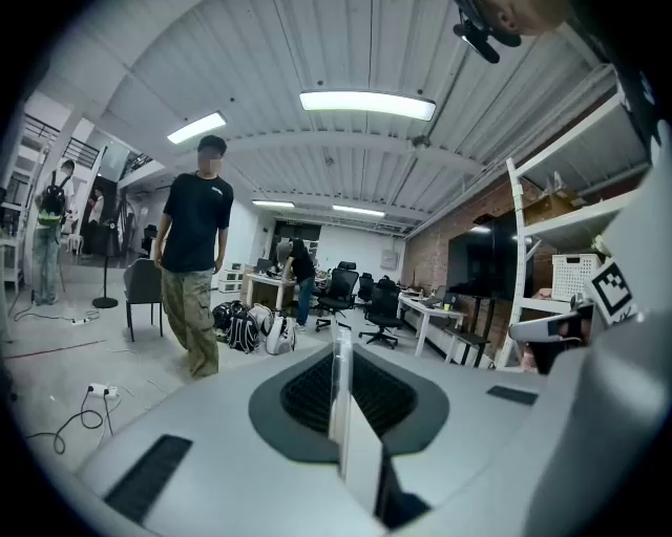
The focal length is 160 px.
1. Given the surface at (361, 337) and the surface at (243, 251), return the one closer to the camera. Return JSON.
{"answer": "surface at (361, 337)"}
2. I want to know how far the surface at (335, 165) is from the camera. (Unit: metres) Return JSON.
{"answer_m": 2.5}
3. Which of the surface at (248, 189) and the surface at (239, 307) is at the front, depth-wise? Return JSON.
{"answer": "surface at (239, 307)"}
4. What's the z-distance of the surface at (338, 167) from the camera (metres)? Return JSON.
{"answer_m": 2.6}
